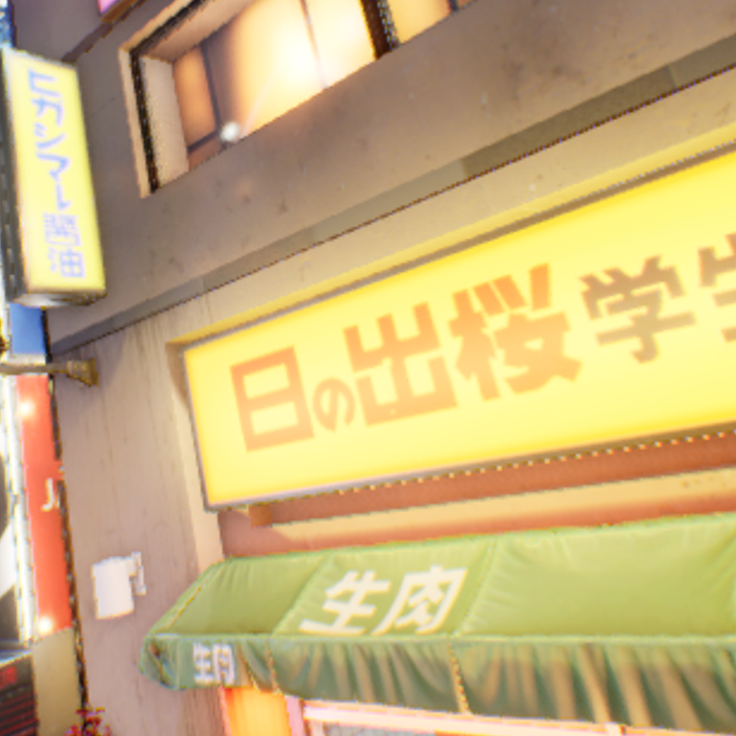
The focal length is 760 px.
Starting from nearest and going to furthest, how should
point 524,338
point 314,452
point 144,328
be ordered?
point 524,338 < point 314,452 < point 144,328

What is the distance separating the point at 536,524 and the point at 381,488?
4.28 feet

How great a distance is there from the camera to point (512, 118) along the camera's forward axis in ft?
15.5

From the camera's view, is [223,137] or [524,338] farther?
[223,137]

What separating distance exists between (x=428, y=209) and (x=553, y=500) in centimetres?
191

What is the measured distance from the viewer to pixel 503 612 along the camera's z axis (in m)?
4.47

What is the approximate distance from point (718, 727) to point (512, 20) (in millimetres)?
3680

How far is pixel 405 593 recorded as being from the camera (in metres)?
5.11

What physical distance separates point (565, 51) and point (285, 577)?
13.1 feet

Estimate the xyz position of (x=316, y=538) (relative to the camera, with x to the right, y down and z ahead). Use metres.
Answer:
(-0.44, 1.23, 6.13)

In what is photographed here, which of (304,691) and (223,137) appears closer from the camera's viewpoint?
(304,691)

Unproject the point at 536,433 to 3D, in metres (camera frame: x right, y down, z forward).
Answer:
(0.94, 0.33, 4.92)

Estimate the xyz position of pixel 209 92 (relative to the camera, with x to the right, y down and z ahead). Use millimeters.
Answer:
(-1552, -2714, 7051)

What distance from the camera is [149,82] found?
7148 millimetres

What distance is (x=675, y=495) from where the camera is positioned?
469 cm

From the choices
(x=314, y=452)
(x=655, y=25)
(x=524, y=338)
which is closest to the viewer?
(x=655, y=25)

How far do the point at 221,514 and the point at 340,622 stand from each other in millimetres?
1963

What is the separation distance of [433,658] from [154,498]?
3233 millimetres

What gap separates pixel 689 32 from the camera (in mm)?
4138

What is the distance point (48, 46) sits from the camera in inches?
300

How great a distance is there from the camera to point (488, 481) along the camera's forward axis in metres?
5.58

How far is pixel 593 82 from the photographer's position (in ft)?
14.5
